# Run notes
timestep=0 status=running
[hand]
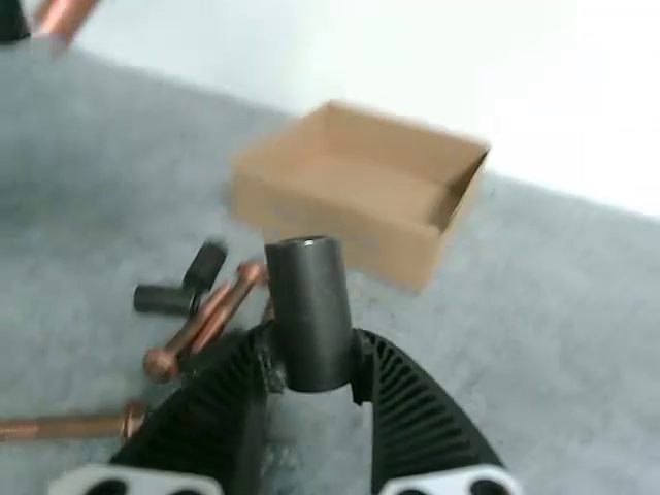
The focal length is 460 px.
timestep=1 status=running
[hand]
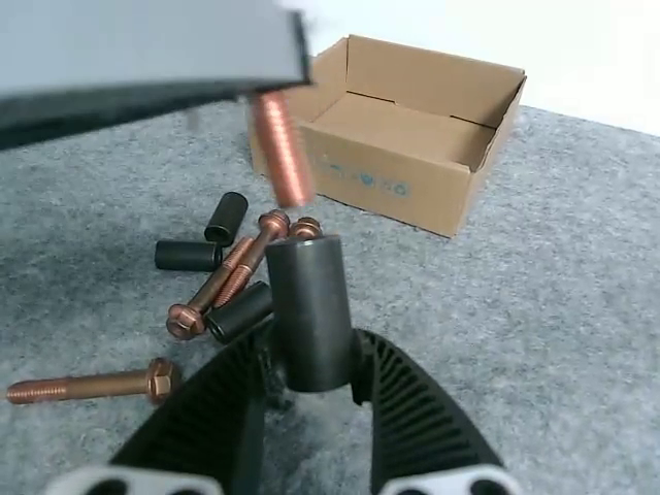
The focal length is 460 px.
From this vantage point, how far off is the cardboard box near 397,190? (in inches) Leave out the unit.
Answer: 11.3
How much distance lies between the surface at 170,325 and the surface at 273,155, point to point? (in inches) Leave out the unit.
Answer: 6.4
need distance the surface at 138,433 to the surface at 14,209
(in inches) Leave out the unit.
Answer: 11.4
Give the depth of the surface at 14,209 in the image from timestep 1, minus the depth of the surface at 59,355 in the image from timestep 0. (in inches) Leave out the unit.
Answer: 2.2
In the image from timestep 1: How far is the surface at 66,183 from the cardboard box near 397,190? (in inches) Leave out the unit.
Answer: 9.0
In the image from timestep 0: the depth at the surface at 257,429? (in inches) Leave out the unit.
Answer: 3.7
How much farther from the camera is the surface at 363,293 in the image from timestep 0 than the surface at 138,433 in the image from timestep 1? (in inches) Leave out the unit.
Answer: 8.9
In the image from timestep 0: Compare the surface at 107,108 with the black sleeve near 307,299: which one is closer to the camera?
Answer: black sleeve near 307,299
